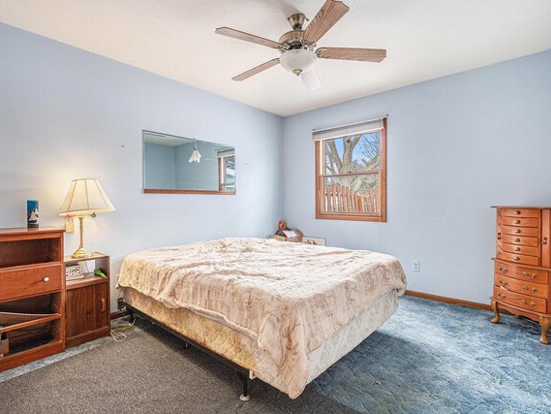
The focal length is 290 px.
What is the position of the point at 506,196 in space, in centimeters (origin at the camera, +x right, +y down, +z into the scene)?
(248, -11, 309)

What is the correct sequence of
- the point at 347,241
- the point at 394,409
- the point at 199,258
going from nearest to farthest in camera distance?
the point at 394,409
the point at 199,258
the point at 347,241

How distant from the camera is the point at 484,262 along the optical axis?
322cm

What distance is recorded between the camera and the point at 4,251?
238 centimetres

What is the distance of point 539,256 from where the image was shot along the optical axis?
8.23 ft

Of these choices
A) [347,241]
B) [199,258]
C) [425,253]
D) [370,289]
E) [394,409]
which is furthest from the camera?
[347,241]

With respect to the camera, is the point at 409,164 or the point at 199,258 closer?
the point at 199,258

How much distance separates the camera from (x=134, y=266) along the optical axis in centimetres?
274

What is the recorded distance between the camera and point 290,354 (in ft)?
4.90

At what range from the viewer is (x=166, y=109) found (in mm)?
3465

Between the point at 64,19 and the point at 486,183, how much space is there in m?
4.34

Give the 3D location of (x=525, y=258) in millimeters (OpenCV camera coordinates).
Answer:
(2253, 463, 2600)

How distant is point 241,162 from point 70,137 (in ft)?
7.23

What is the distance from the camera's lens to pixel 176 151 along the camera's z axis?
3.60 m

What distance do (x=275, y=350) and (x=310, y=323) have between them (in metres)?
0.23

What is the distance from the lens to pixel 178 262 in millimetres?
2537

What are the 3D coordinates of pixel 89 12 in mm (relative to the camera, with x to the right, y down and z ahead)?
(-1451, -1519, 2256)

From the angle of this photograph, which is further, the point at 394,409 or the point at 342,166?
the point at 342,166

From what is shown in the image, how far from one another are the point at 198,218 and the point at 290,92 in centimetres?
212

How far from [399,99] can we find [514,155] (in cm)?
147

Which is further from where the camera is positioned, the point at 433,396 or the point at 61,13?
the point at 61,13

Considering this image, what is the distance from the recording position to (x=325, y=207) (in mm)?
4635

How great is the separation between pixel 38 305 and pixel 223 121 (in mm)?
2952
